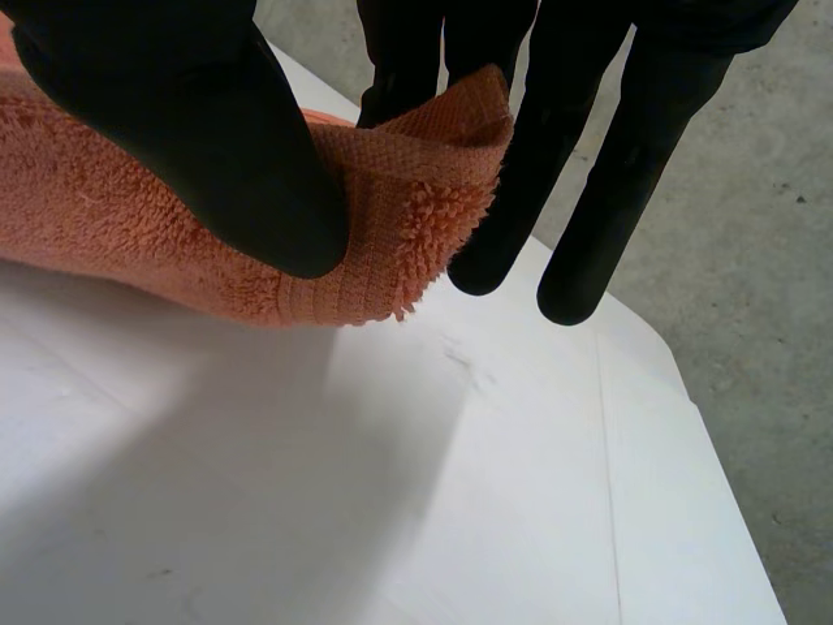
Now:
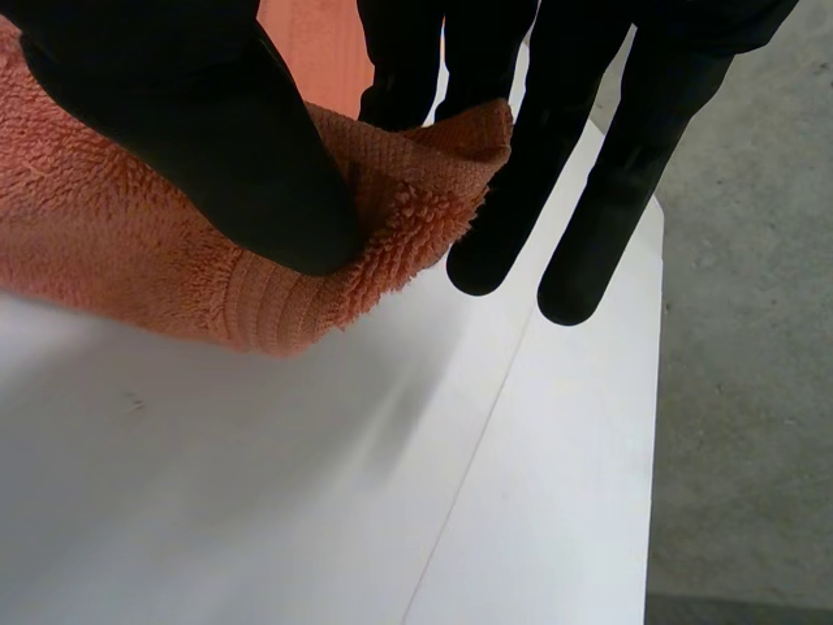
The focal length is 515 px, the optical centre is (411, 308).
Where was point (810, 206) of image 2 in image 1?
[813, 315]
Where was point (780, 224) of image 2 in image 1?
[788, 337]
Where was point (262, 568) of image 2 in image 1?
out of view
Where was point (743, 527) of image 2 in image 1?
out of view
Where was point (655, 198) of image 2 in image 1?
[654, 331]
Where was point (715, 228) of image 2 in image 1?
[722, 350]
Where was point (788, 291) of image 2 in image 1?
[817, 402]
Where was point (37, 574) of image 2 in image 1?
out of view
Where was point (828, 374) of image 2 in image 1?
out of view
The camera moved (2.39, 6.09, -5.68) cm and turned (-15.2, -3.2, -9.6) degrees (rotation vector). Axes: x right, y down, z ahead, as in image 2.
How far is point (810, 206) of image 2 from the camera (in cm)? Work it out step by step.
Match in image 1: (813, 315)
Lens distortion: small
Corrected for the turn = (813, 315) rotated by (15.2, 3.2, 9.6) degrees = (872, 248)
Disparity in x = 872 - 810 = 62 px
Pixels from centre = 872 - 411 = 461 px
Depth = (focal length * move right - pixels from centre * move ahead) / disparity = (515 * 2.39 - 461 * (-5.68)) / 62 = (1230.85 - (-2618.48)) / 62 = 3849.33 / 62 = 62.1 cm
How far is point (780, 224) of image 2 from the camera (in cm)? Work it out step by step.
Match in image 1: (788, 337)
Lens distortion: small
Corrected for the turn = (788, 337) rotated by (15.2, 3.2, 9.6) degrees = (837, 267)
Disparity in x = 837 - 780 = 57 px
Pixels from centre = 837 - 411 = 426 px
Depth = (focal length * move right - pixels from centre * move ahead) / disparity = (515 * 2.39 - 426 * (-5.68)) / 57 = (1230.85 - (-2419.68)) / 57 = 3650.53 / 57 = 64.0 cm
